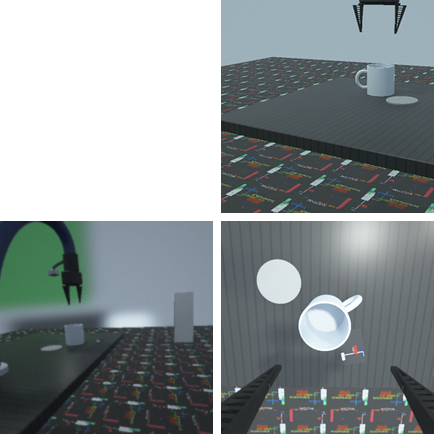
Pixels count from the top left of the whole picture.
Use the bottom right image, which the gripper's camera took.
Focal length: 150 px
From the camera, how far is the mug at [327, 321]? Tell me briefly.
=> It's 330 mm away.
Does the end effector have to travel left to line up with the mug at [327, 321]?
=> Yes
